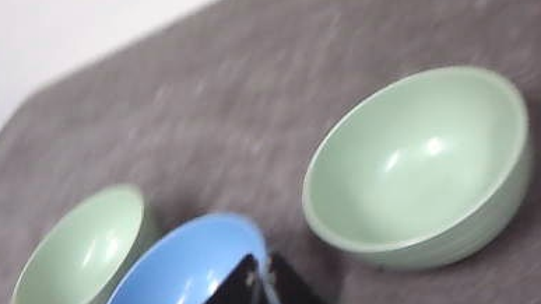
Reaching the blue bowl @ (175,276) means the fingers travel 6 centimeters to the left, 18 centimeters down and 27 centimeters forward.
For alignment with the pale green bowl @ (421,174), the direction of travel is right.
The depth at the pale green bowl @ (421,174) is 41 centimeters.
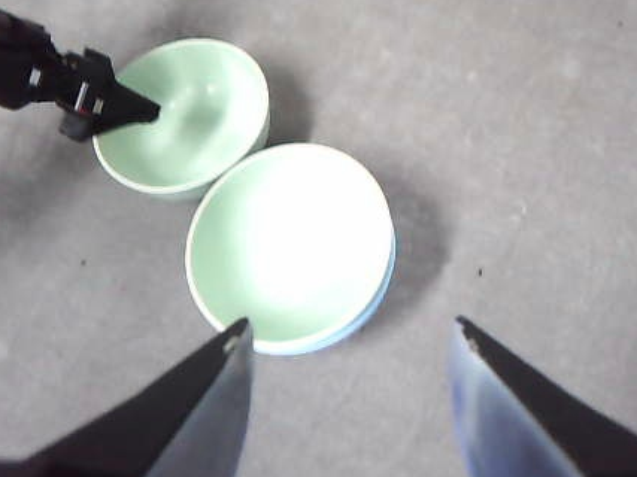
For alignment with the pale green bowl @ (208,87), the direction of travel is left.
The depth at the pale green bowl @ (208,87) is 54 centimeters.
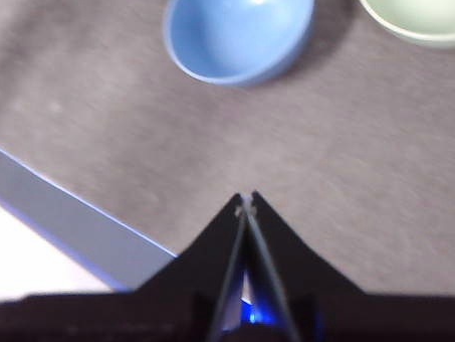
The depth at the blue bowl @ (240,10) is 44 centimeters.
